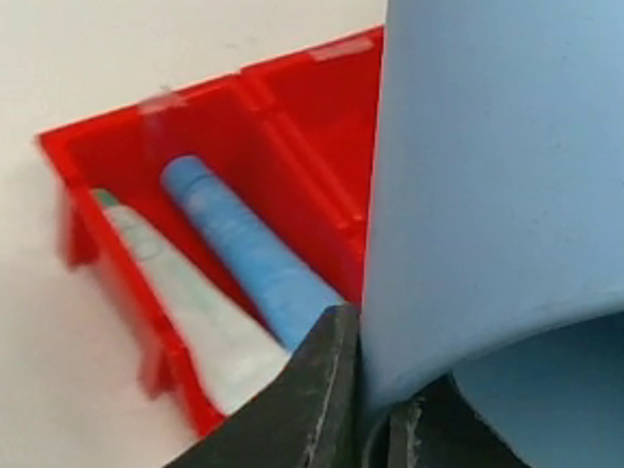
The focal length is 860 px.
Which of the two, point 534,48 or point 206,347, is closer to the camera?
point 534,48

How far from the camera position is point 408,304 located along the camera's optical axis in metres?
0.11

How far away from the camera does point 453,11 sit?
0.14 meters

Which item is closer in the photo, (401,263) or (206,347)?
(401,263)

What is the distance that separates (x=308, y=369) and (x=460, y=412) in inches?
0.94

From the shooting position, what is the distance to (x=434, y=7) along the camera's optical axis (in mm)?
144

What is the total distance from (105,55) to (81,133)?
5.85 inches

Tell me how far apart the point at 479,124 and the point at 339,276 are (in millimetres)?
366

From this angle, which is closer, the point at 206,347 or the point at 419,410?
the point at 419,410

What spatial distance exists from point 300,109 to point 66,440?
0.800 feet

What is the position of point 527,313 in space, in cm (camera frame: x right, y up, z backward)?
(2.3, -0.8, -8.9)

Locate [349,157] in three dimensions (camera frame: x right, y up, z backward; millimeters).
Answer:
(27, 52, -586)

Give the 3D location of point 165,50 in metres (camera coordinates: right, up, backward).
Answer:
(-0.099, 0.126, -0.604)

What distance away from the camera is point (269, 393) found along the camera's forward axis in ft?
0.34

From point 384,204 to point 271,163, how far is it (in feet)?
1.19

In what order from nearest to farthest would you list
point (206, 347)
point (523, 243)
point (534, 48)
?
point (523, 243) → point (534, 48) → point (206, 347)

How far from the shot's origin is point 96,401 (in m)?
0.46

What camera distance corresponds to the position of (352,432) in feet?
0.30

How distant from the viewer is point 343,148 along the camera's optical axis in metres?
0.59

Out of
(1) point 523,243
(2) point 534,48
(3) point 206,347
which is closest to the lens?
(1) point 523,243

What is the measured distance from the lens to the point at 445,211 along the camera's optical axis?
10.9 cm

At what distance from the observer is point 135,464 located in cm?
44.6
